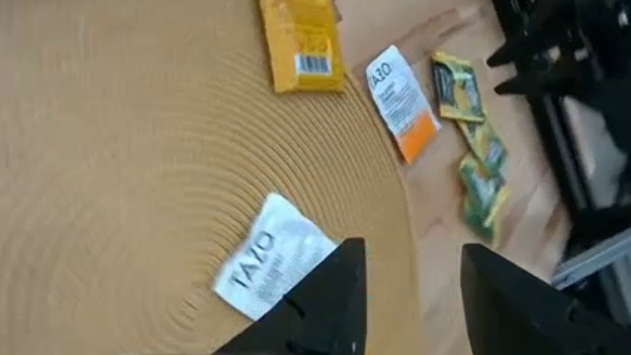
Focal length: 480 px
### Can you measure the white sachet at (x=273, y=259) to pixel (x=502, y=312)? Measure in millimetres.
200

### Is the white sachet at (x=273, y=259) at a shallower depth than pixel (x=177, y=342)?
No

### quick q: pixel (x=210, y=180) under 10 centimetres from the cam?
No

